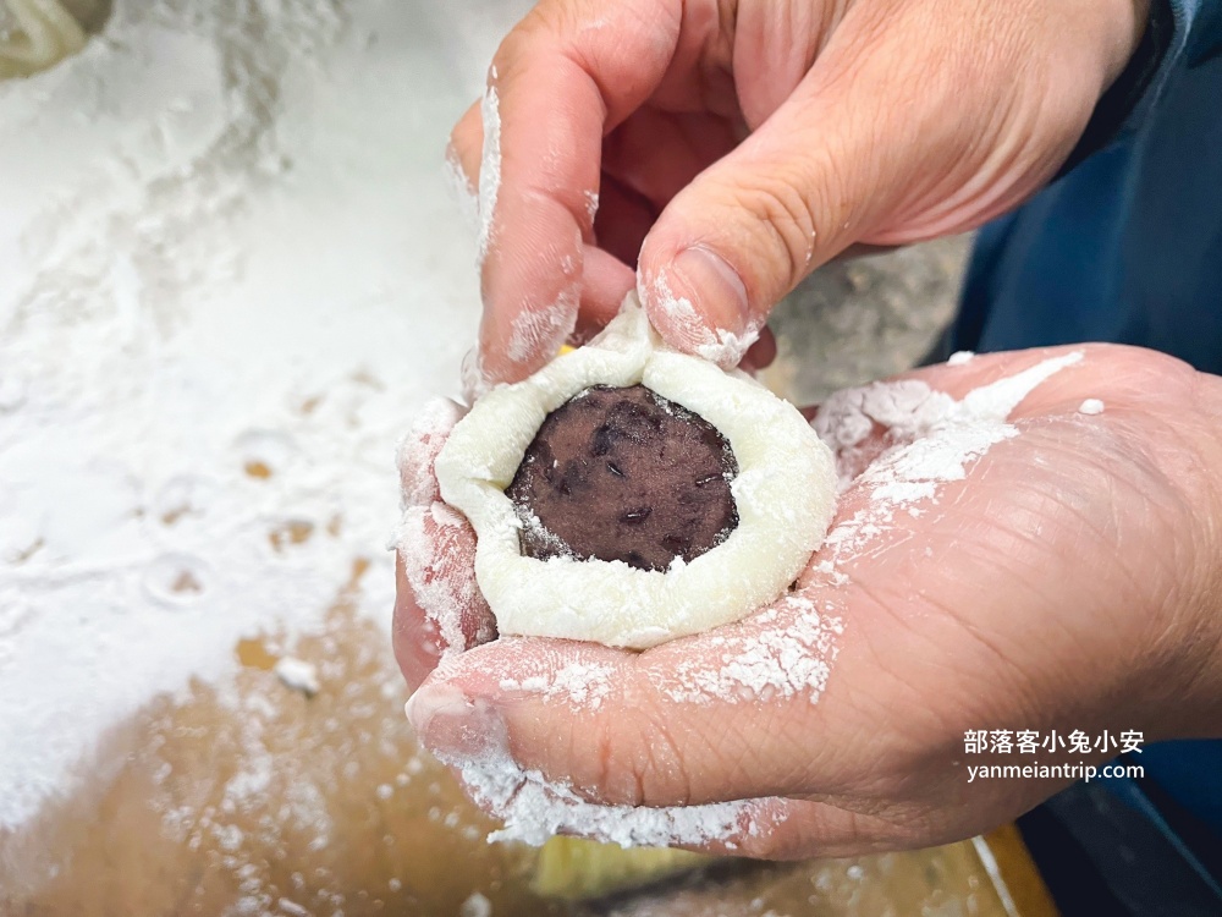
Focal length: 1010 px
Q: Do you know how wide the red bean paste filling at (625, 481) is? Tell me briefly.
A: Around 36 mm, I'd say.
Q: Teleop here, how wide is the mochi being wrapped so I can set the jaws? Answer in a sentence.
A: It measures about 62 mm.
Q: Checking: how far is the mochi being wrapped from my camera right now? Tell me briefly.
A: Looks like 156 mm.
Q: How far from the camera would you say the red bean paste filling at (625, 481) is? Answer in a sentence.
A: That's 157 mm.
